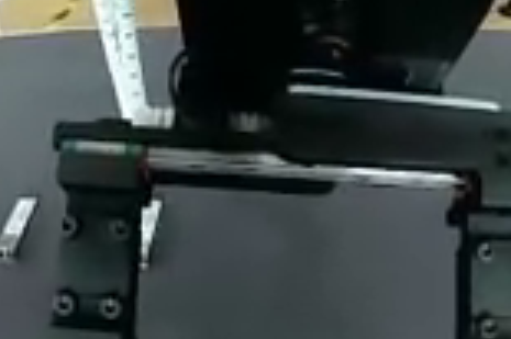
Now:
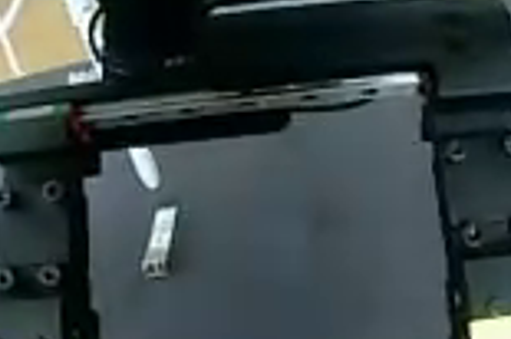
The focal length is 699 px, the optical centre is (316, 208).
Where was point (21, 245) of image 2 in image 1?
[83, 274]
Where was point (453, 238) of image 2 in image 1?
[469, 324]
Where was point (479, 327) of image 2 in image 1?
out of view
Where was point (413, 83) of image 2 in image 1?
[455, 182]
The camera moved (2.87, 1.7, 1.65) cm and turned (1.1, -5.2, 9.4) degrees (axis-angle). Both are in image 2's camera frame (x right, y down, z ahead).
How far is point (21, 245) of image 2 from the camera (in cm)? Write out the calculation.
Same point in image 1: (83, 274)
Lens distortion: too large to triangulate
Estimated depth ~ 15.6 cm
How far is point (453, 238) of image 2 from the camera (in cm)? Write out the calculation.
Same point in image 1: (469, 324)
Lens distortion: small
Corrected for the turn = (469, 324) rotated by (-1.1, 5.2, -9.4) degrees = (556, 308)
Disparity in x = 556 - 453 = 103 px
Pixels from centre = 556 - 316 = 240 px
Depth = (focal length * move right - pixels from centre * move ahead) / disparity = (699 * 2.87 - 240 * 1.65) / 103 = (2006.13 - 396) / 103 = 1610.13 / 103 = 15.6 cm
